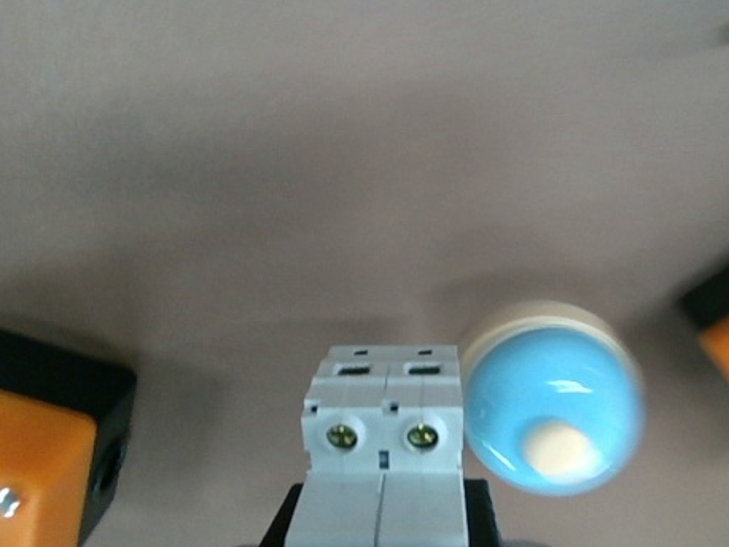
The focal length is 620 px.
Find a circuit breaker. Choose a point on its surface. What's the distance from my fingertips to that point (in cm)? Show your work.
Where the fingertips would meet: pixel (388, 512), depth ≈ 16.4 cm
Circuit breaker: pixel (387, 501), depth ≈ 12.9 cm
Ahead = object depth - fingertip depth = 12.9 - 16.4 = -3.5 cm
Right of the fingertips ≈ 0.2 cm
Down from the fingertips ≈ -1.5 cm
Distance = √(ahead² + right² + down²) = √((-3.5)² + 0.2² + (-1.5)²) = 3.8 cm
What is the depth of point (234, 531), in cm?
26.4
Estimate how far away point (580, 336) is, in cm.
20.2
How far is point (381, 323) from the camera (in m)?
0.22
